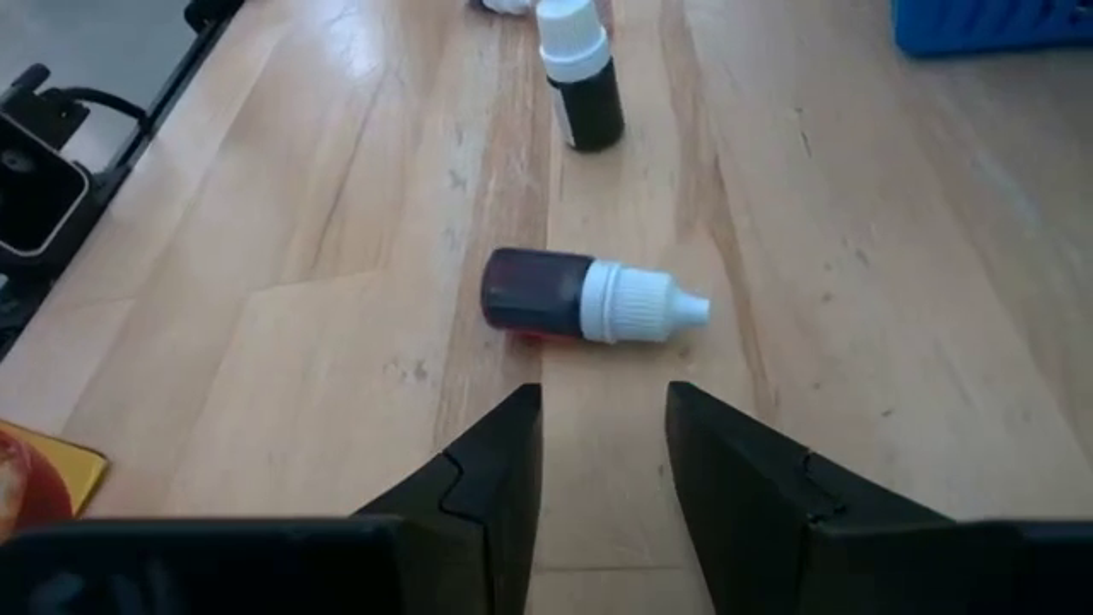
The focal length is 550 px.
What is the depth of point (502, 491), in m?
0.065
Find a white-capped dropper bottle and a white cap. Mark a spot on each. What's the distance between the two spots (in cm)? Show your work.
White-capped dropper bottle: at (555, 296), depth ~ 11.8 cm
White cap: at (636, 306), depth ~ 11.2 cm
Difference in the image plane ~ 1.6 cm
Depth difference = 11.8 - 11.2 = 0.6 cm
Straight-line distance = sqrt(difference in the image plane**2 + depth difference**2) = sqrt(1.6**2 + 0.6**2) = 1.7 cm
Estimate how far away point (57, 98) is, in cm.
22.1
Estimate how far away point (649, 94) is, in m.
0.170
